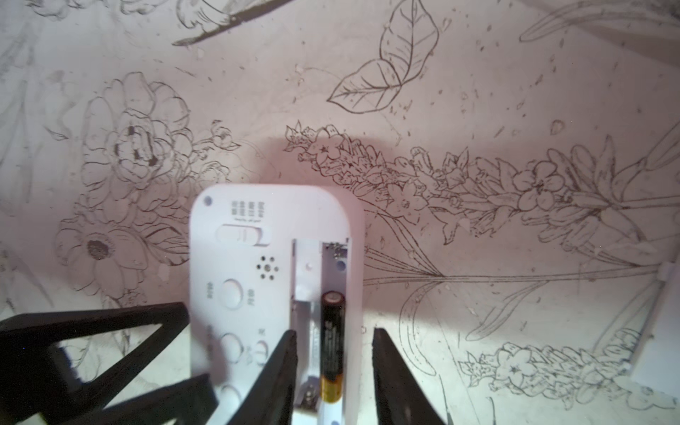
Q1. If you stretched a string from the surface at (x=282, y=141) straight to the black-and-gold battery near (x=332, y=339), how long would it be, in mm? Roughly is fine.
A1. 105 millimeters

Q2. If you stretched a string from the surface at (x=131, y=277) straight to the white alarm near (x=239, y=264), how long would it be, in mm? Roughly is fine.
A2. 139 millimeters

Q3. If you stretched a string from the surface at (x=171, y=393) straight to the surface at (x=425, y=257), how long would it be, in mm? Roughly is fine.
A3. 124 millimeters

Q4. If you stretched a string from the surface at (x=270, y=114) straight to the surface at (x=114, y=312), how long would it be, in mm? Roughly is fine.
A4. 139 millimeters

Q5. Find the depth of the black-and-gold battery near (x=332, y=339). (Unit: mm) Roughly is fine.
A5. 97 millimeters

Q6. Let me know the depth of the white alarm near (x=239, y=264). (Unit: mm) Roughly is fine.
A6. 103 millimeters

